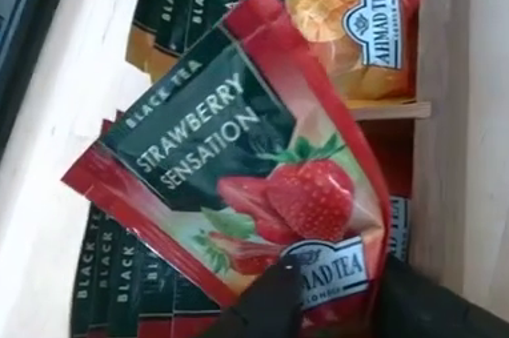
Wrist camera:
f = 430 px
[request] In the wrist view, how should the gripper be shifted to sit in line with the red tea sachet located at (231,170) in m?
[reply] left 0.023 metres, up 0.027 metres
